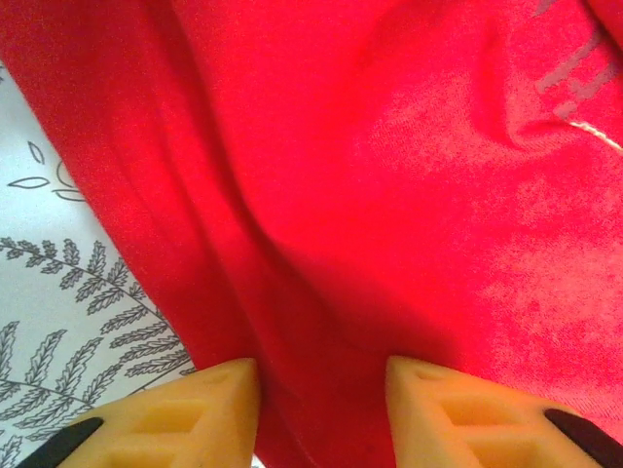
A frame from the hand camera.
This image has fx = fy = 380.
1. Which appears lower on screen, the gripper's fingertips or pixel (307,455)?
Pixel (307,455).
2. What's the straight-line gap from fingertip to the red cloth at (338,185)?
4.6 cm.
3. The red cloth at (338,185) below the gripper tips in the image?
No.
